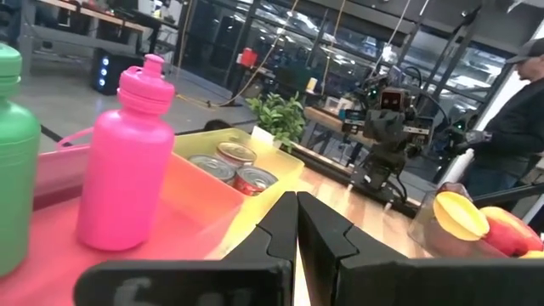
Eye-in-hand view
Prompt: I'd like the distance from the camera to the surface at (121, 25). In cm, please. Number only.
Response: 353.4

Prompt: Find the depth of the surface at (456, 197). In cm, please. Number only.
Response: 54.4

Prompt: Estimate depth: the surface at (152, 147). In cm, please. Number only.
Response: 26.0

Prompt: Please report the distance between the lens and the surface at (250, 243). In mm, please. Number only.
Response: 65

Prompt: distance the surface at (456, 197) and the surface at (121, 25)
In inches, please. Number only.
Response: 165.1

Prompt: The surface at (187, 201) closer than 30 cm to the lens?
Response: No

